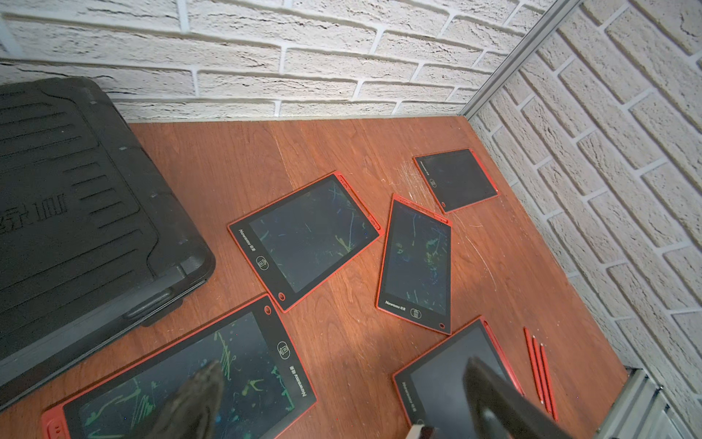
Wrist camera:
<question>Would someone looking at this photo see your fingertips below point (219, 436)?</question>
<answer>No</answer>
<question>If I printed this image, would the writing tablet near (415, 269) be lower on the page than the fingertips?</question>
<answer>No</answer>
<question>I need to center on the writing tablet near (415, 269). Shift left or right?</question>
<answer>Right</answer>
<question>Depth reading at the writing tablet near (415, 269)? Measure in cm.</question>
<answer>Roughly 44.1 cm</answer>
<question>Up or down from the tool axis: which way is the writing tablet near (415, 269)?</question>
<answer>Down</answer>
